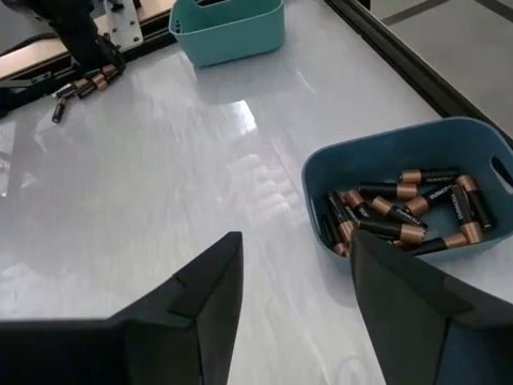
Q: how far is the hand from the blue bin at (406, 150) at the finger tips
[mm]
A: 230
